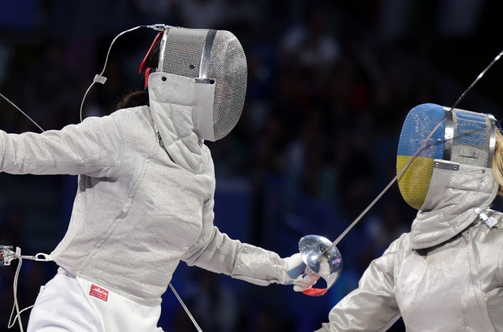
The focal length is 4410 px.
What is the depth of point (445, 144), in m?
10.58
